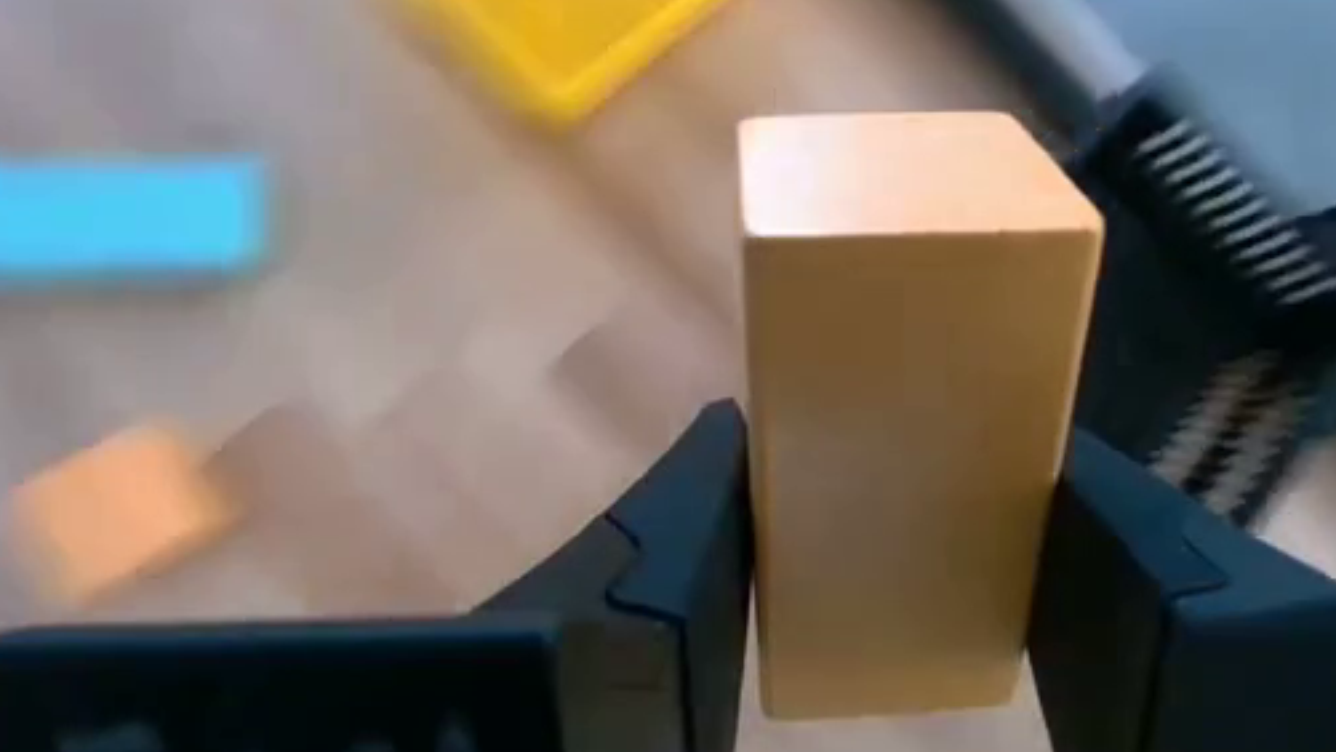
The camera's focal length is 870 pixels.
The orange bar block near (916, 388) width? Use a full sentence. Measured across, the orange bar block near (916, 388) comes to 3 centimetres.
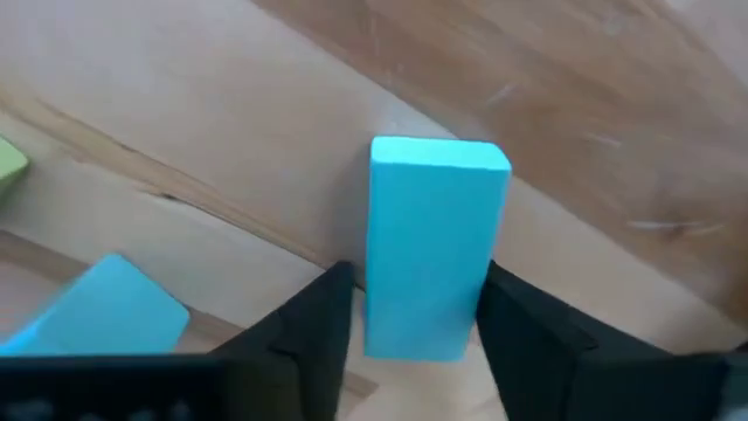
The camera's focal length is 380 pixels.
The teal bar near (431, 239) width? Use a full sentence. Measured across, the teal bar near (431, 239) comes to 3 centimetres.
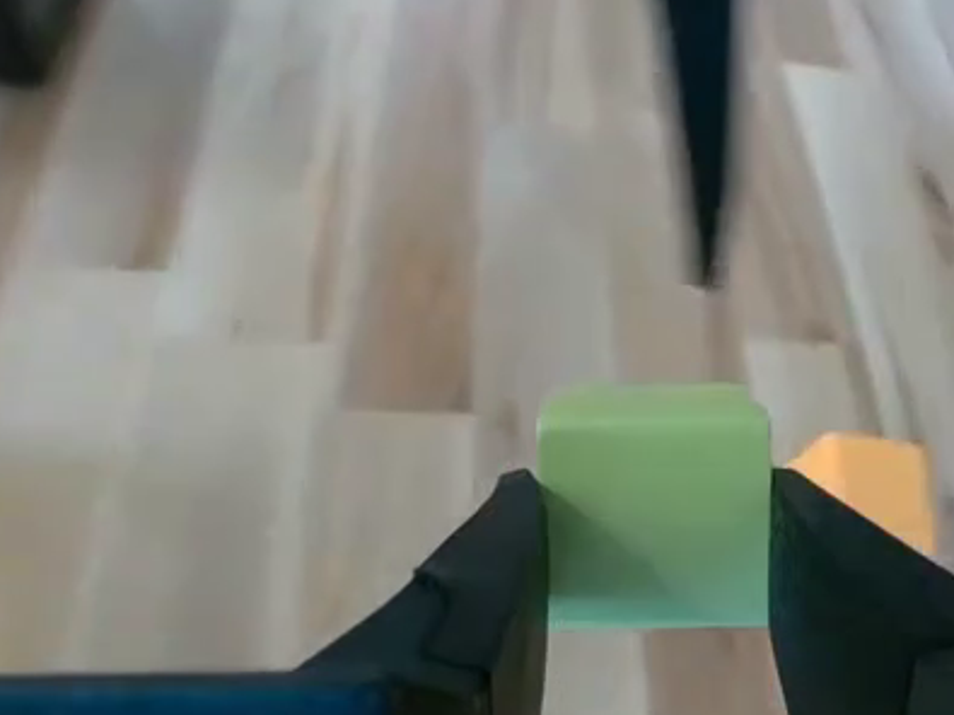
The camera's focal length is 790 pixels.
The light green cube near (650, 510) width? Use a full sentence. Measured across, the light green cube near (650, 510) comes to 3 centimetres.
